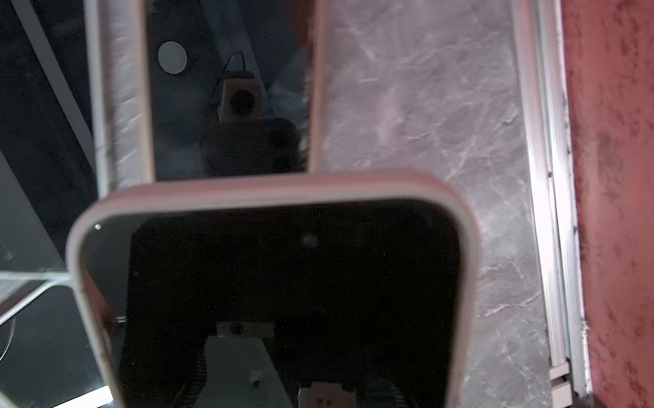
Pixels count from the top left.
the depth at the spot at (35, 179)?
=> 15.3cm
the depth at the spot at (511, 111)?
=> 20.6cm
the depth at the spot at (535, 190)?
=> 22.2cm
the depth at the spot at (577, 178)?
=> 25.9cm
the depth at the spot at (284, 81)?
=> 17.3cm
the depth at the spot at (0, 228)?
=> 15.3cm
